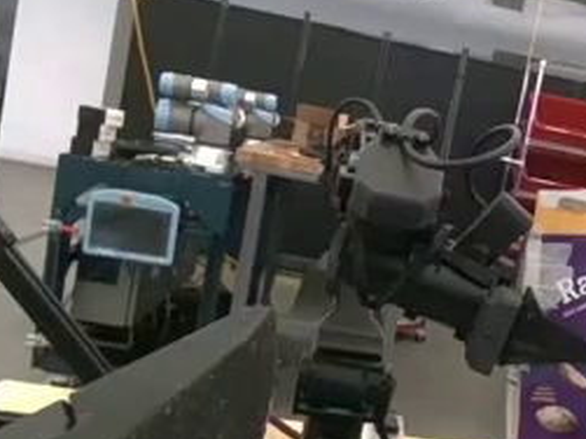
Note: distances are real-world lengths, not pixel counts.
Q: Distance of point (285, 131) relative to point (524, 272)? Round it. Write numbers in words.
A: Ten feet
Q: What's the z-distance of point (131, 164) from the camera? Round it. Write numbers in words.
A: Nine feet
